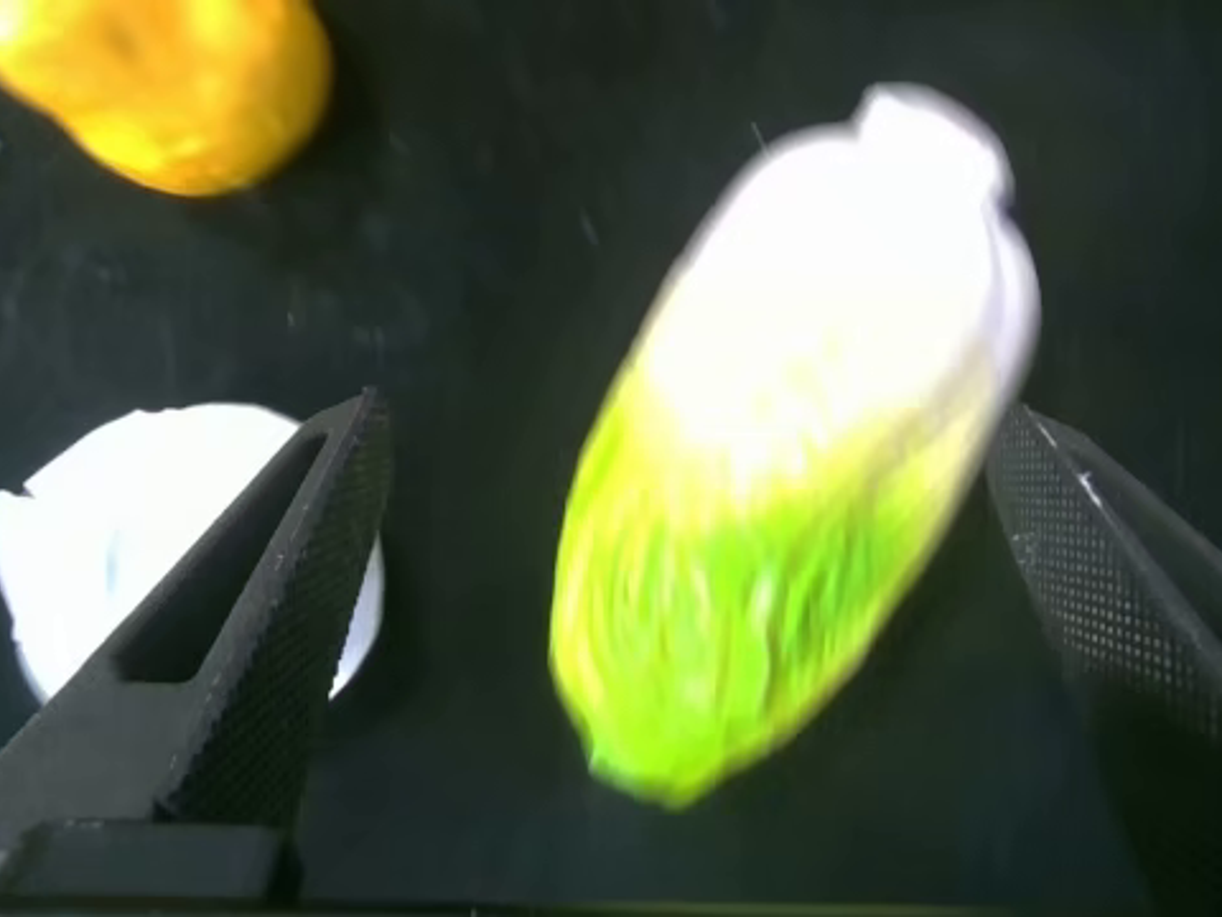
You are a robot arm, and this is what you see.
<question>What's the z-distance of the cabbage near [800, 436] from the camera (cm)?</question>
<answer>roughly 17.7 centimetres</answer>
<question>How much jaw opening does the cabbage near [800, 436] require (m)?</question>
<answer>roughly 0.086 metres</answer>
